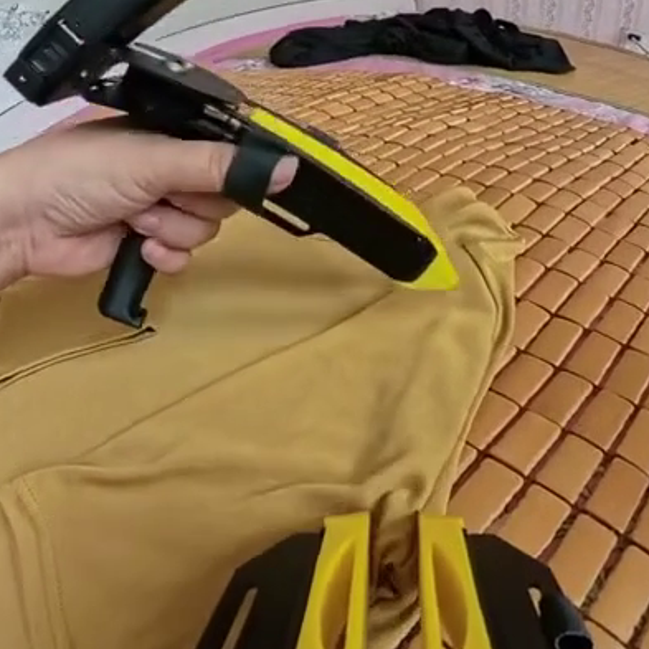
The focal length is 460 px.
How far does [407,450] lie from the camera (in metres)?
0.21

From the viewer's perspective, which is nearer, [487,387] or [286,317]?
[487,387]

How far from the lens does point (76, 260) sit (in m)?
0.22

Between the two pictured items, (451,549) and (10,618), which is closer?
(451,549)

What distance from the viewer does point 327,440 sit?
0.22 meters

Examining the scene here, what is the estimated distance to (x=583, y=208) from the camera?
1.245ft

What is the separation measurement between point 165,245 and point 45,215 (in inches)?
2.32

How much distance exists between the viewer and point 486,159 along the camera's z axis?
0.47m

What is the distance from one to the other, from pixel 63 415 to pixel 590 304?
1.129ft

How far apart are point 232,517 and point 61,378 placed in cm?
18.2

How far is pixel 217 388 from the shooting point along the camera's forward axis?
0.26 meters

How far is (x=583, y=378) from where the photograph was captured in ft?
0.78

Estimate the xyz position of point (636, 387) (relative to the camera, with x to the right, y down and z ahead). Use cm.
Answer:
(17.2, 2.2, 22.4)

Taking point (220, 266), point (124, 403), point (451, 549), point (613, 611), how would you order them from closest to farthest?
point (451, 549) → point (613, 611) → point (124, 403) → point (220, 266)

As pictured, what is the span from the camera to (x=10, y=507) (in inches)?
8.98

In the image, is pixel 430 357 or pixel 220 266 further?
pixel 220 266

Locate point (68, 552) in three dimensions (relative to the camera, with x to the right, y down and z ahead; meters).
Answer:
(-0.134, 0.100, 0.198)

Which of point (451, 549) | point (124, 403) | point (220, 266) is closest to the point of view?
point (451, 549)

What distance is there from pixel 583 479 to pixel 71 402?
300 millimetres

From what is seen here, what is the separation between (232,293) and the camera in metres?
0.34

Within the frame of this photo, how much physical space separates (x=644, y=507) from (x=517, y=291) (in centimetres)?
17.0

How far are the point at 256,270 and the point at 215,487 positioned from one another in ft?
0.61

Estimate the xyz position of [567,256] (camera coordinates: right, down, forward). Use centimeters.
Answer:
(17.4, -6.1, 32.6)
